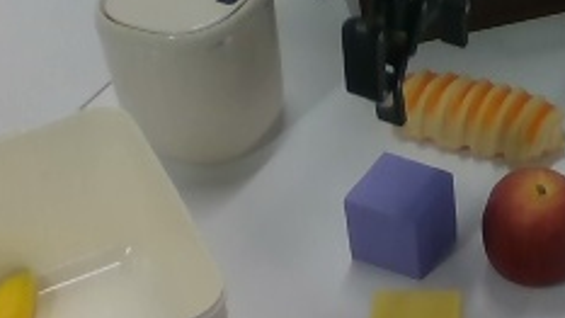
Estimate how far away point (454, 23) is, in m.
1.080
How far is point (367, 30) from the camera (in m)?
0.961
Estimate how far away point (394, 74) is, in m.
0.996
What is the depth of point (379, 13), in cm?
97.8
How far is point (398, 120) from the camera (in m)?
1.025
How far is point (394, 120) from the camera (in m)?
1.020
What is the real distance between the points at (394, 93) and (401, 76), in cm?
1.3
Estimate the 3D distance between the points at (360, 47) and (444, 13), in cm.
12.9
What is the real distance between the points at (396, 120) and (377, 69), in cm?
6.9
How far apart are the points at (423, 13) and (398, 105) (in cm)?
7.1
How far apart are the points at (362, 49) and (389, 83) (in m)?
0.044
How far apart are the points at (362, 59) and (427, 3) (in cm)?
6.0
